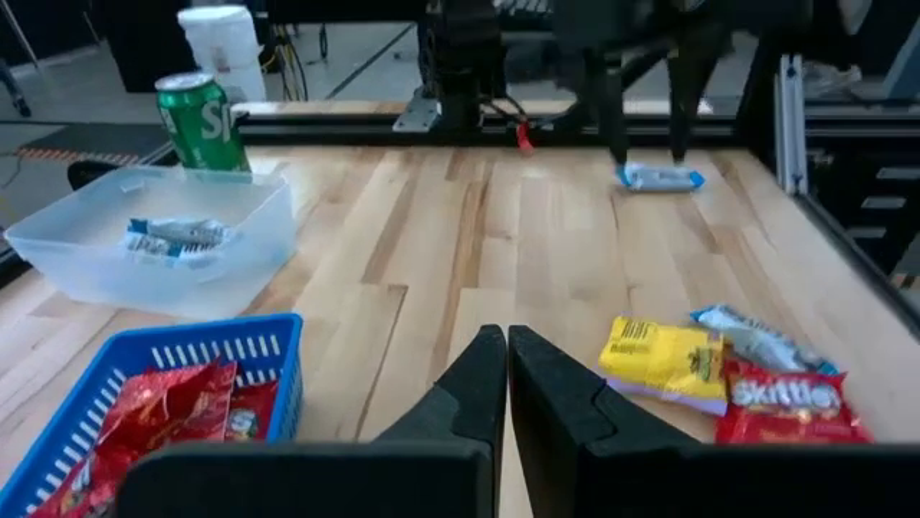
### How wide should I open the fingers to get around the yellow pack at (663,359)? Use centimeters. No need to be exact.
5 centimeters

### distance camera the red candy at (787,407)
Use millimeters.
259 millimeters

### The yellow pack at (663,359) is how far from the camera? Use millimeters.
285 millimeters

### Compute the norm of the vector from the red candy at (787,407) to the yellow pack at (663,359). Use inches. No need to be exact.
3 inches

